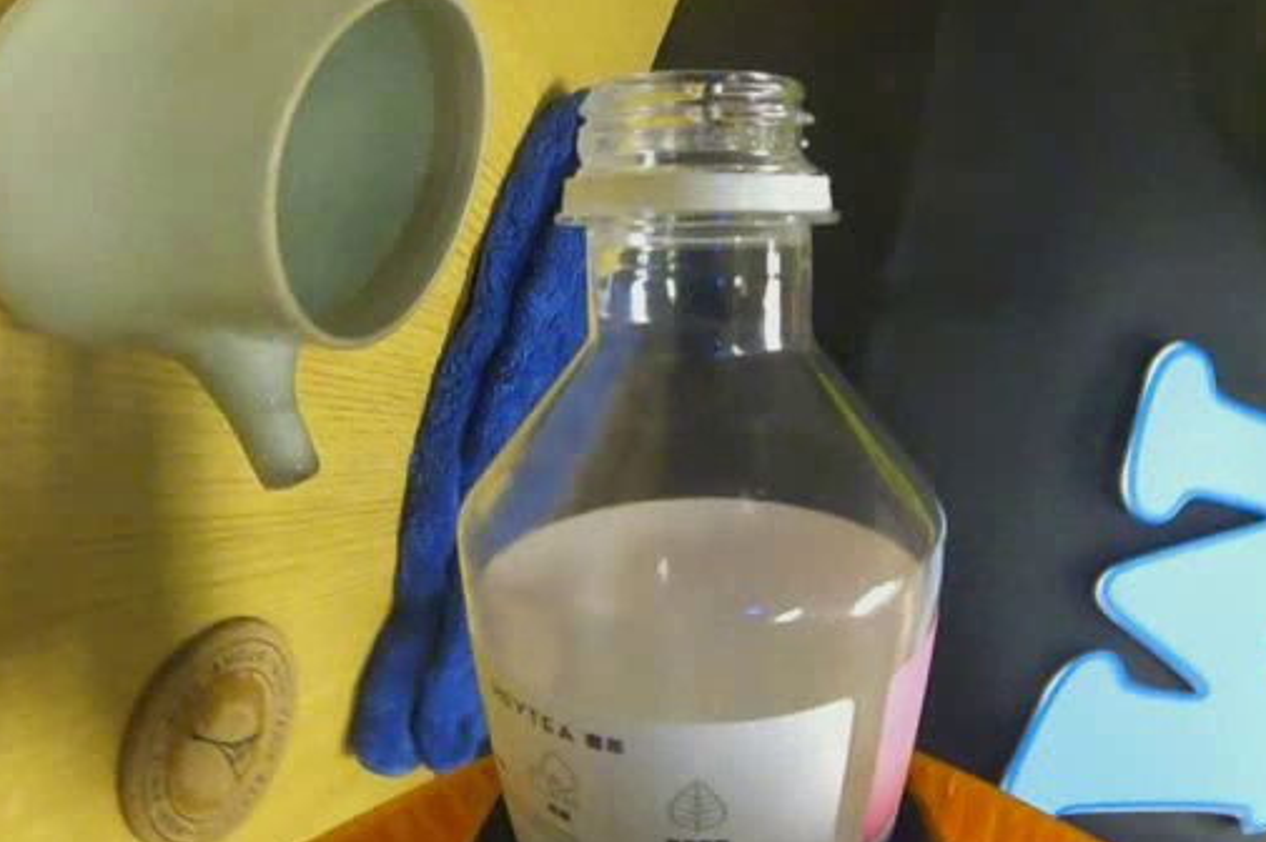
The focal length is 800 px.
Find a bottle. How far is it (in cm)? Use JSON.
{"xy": [695, 595], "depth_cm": 7.9}
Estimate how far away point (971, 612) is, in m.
0.433
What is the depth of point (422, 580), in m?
0.316
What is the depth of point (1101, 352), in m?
0.428
